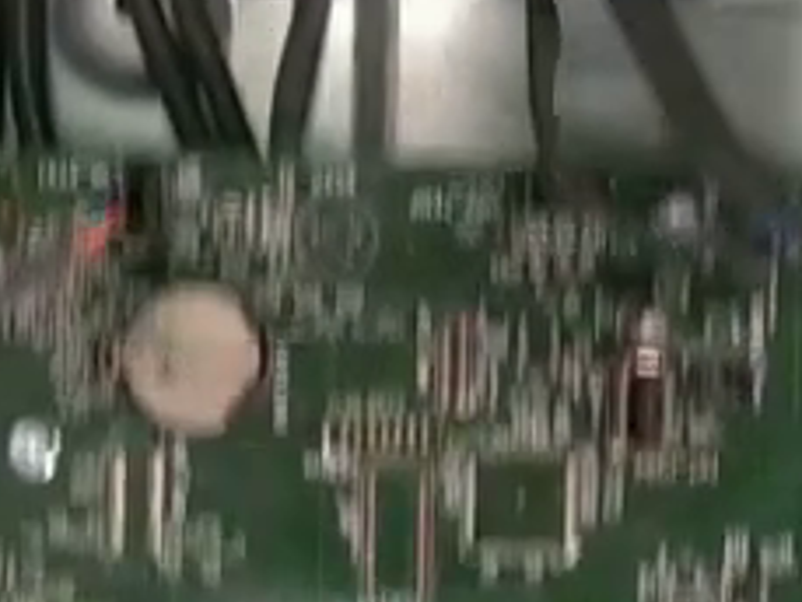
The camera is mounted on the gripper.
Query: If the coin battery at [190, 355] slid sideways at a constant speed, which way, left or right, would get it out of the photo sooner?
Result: left
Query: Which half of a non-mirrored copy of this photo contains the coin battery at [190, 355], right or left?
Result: left
